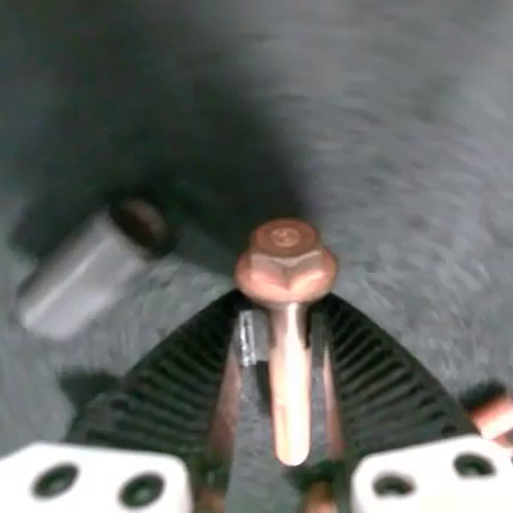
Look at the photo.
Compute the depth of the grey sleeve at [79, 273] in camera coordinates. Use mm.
Its depth is about 116 mm.

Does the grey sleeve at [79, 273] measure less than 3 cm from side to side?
yep

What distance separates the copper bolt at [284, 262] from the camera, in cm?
Roughly 10.6 cm from the viewpoint.

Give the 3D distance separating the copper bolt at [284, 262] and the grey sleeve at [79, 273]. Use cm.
~4.7 cm

